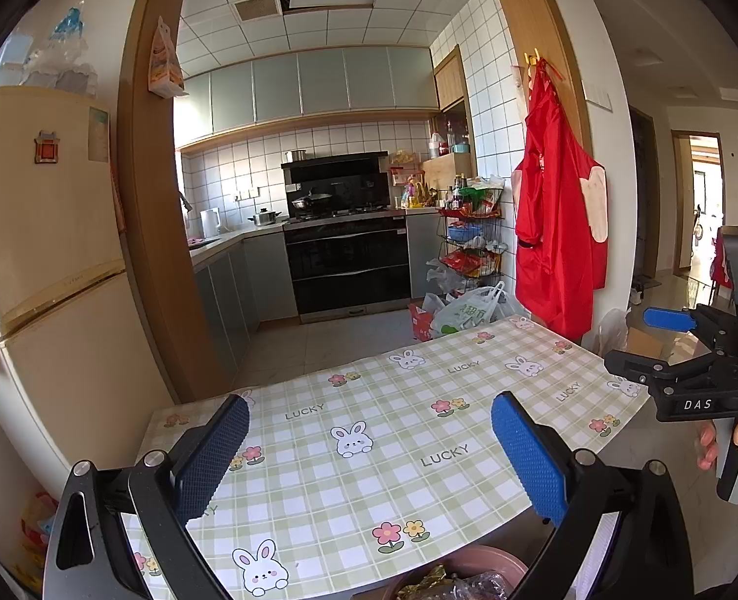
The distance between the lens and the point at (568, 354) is 0.71 m.
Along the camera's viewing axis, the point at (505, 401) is 0.10 m out.
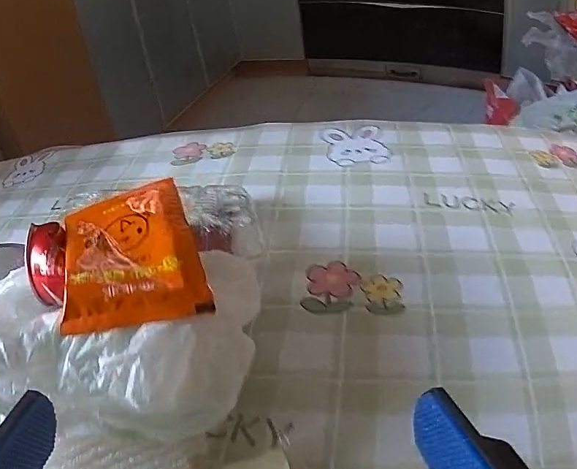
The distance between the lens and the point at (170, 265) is 0.22 m.
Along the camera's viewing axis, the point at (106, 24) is 1.15 m out.
